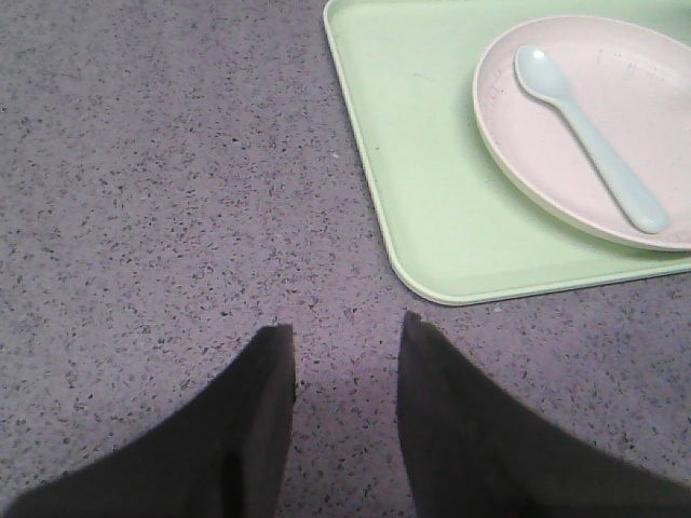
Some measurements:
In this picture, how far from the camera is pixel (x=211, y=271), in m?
0.282 m
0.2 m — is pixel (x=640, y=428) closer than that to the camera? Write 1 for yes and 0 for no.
0
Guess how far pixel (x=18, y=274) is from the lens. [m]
0.271 m
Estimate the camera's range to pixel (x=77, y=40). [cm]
36.7 cm
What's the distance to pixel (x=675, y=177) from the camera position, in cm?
34.4 cm
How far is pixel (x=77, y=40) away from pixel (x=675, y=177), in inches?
16.1 in
